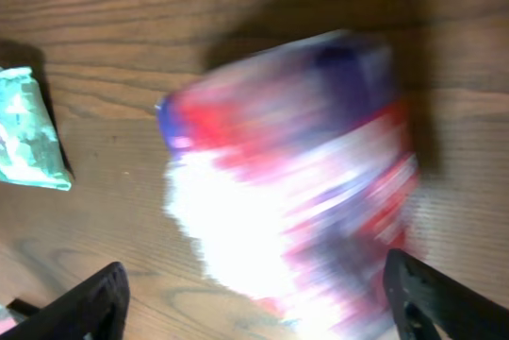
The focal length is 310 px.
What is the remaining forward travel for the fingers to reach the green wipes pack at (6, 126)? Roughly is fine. 18 cm
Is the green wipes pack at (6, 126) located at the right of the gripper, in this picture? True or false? false
